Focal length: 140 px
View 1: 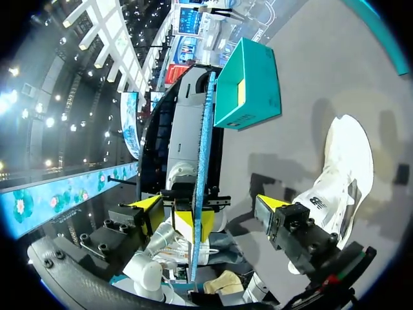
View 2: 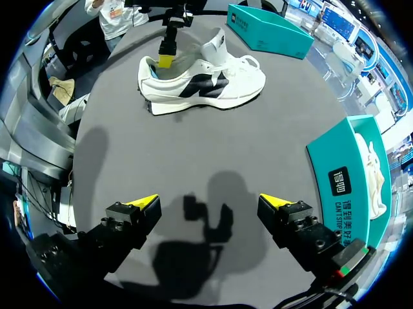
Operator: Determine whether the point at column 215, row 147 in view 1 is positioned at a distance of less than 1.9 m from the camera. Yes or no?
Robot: no
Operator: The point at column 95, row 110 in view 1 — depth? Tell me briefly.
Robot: Around 4.305 m.
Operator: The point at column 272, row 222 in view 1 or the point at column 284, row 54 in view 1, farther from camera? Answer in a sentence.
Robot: It would be the point at column 284, row 54 in view 1.
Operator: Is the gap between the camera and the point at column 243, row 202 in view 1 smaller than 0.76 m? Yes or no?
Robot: yes
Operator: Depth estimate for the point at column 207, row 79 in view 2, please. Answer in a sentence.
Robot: The depth is 0.231 m.
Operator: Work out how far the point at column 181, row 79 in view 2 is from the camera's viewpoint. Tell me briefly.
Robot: Looks like 0.214 m.
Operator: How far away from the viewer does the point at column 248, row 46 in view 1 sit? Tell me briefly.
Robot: About 0.380 m.
